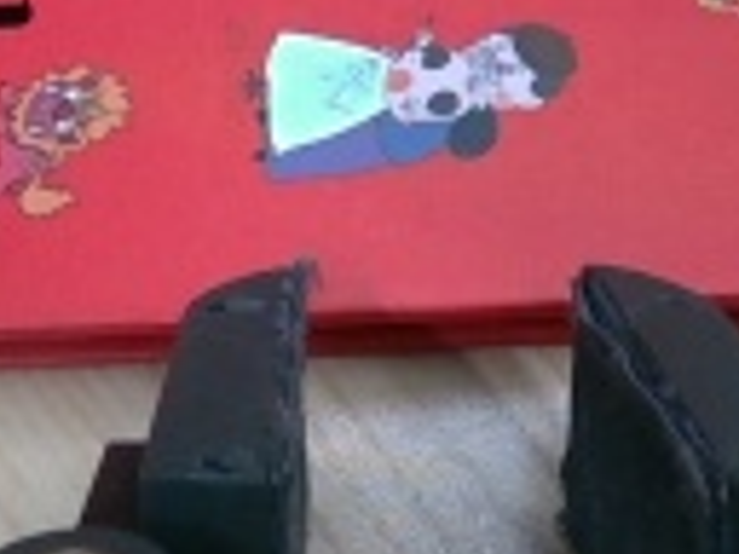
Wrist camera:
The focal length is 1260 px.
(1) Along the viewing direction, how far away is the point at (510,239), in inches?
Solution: Roughly 4.5 in from the viewpoint.
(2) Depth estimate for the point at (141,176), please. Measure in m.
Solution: The camera is 0.118 m from the point at (141,176).
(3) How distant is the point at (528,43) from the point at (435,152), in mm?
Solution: Estimated: 16 mm.
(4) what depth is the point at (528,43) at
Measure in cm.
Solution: 12.4 cm, roughly.
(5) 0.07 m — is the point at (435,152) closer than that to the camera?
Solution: No.
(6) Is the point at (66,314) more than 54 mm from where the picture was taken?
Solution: Yes.
